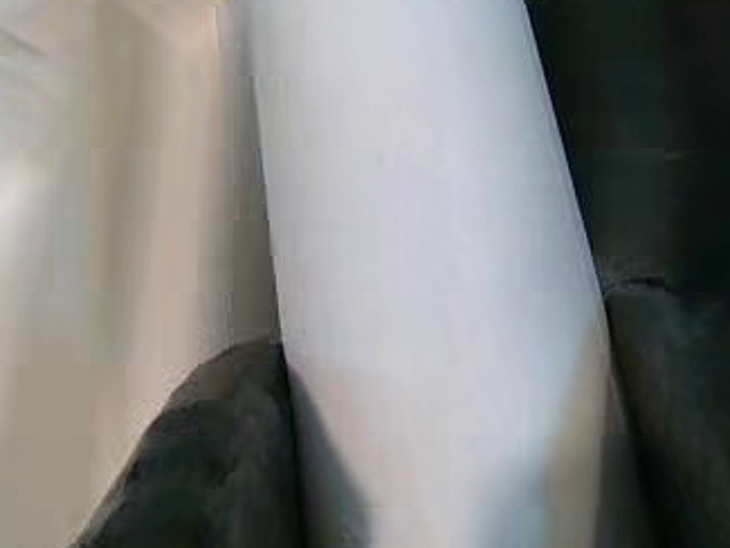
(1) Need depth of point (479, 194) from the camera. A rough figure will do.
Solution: 9 cm.
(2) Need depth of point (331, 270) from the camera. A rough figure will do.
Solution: 9 cm.
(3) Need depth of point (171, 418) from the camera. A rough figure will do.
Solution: 8 cm.
